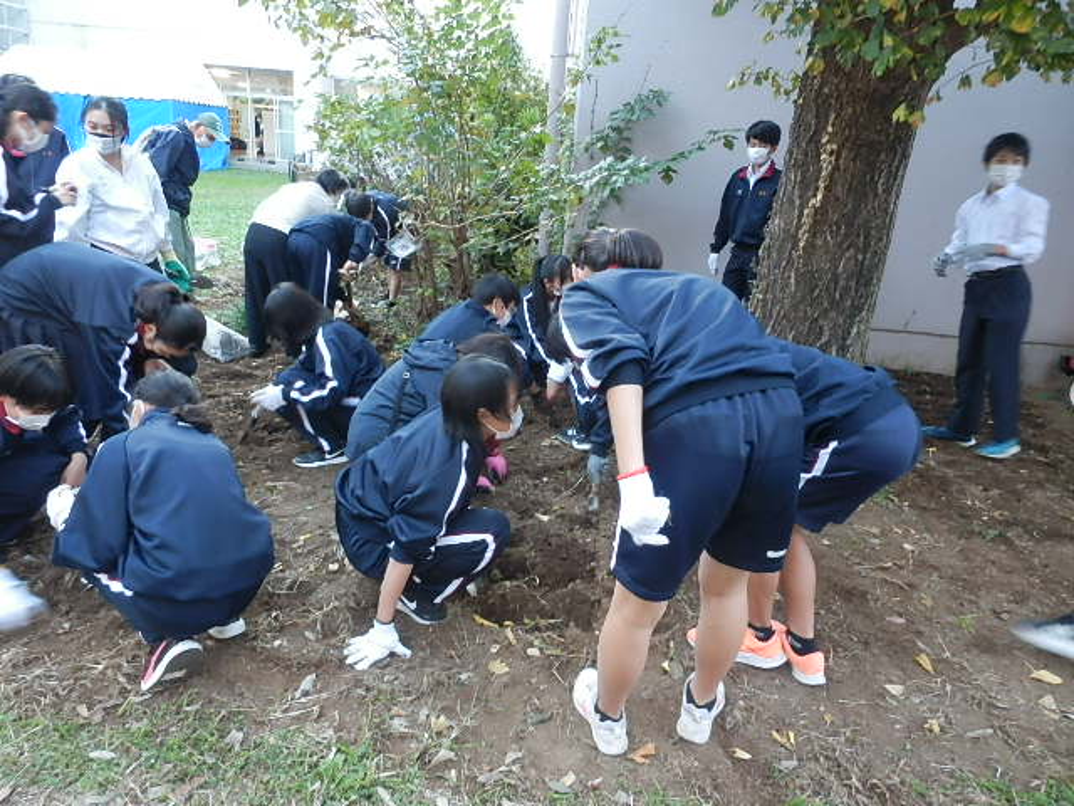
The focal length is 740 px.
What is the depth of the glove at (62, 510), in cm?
222.5
